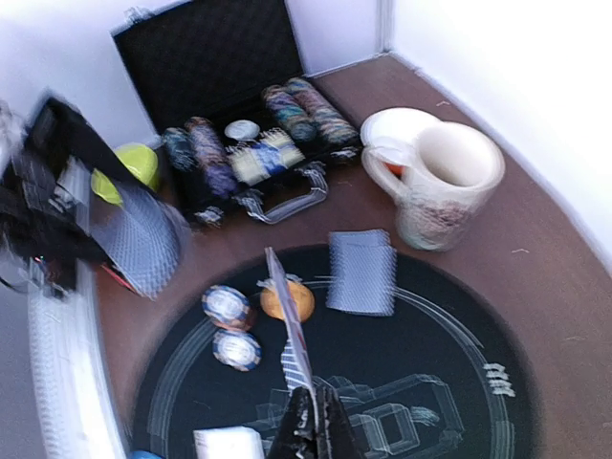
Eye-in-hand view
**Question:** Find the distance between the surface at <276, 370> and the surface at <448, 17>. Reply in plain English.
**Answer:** I get 0.623 m.

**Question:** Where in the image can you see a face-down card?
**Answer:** <362, 271>

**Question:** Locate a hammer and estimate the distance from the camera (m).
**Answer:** I don't see the hammer anywhere in the frame.

